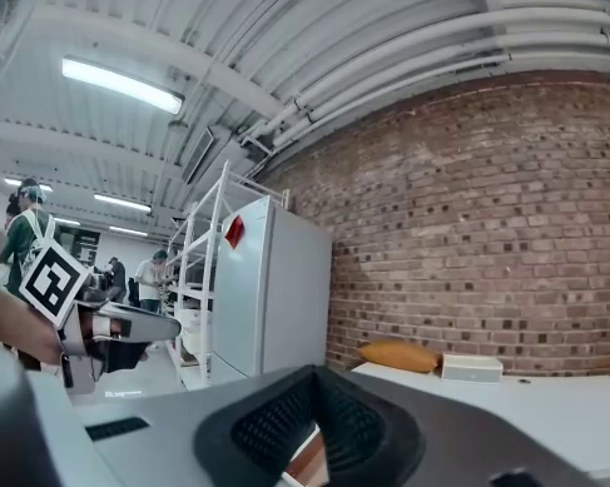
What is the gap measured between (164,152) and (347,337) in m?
3.39

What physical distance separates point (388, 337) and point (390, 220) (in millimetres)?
688

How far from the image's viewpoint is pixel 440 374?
0.58 m

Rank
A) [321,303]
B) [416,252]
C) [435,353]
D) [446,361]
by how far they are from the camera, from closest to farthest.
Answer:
1. [446,361]
2. [435,353]
3. [416,252]
4. [321,303]

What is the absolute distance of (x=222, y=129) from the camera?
1992 millimetres

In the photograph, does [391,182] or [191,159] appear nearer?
[391,182]

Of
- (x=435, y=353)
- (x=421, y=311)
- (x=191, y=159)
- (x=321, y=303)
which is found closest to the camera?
(x=435, y=353)

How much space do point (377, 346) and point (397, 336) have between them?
6.60 inches

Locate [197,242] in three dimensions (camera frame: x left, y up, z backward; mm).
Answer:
(914, 31, -1511)

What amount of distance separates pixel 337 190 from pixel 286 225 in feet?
2.23

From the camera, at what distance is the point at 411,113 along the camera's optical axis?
1170 mm

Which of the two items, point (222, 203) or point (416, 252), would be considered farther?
point (222, 203)

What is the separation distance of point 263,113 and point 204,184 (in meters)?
1.54

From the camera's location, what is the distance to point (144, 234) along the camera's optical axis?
194.40 inches

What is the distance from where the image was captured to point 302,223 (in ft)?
3.48

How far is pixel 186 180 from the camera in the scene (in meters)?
2.63

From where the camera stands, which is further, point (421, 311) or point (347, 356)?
point (347, 356)

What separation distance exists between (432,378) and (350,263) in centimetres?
81.1

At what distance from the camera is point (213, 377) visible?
3.077ft

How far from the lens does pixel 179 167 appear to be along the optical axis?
2.78 m

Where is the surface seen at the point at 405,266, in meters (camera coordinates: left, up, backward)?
(-0.552, -0.113, -0.956)

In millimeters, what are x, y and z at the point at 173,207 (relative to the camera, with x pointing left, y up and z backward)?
(3170, 958, -4155)

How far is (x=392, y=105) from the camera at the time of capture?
1.31 metres
